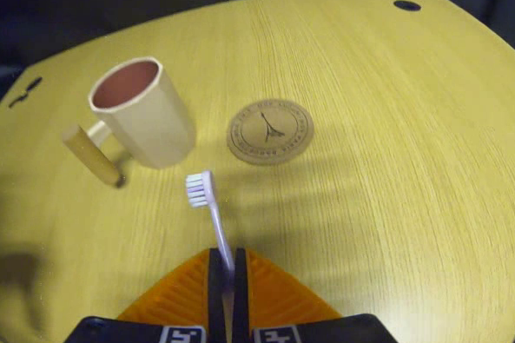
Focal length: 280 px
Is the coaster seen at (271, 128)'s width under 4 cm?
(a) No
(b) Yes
a

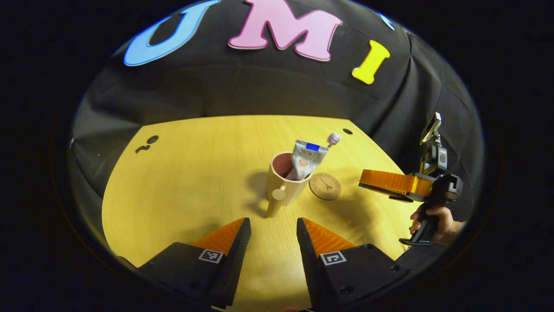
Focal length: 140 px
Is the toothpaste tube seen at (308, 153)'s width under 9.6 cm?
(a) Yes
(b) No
a

